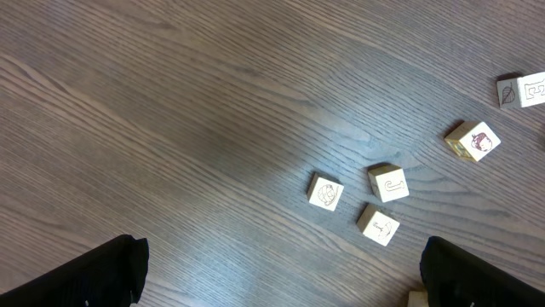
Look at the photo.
If someone looks at this photo as it is, which side, left or right, should they search for the pale wooden cube at [521, 90]?
Right
Splitting the photo into two halves along a vertical line through the gripper, is the pale wooden cube at [521, 90] found in the left or right part?
Right
If the aim is to nudge the small wooden cube at [387, 176] so it ends up nearer the red drawing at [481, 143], should the gripper contact the small wooden cube at [387, 176] on its left or right side from the camera's perspective?
Left
Starting at the red drawing in the picture, which direction, left or right, leads horizontally to the small wooden cube at [387, 176]?
Left
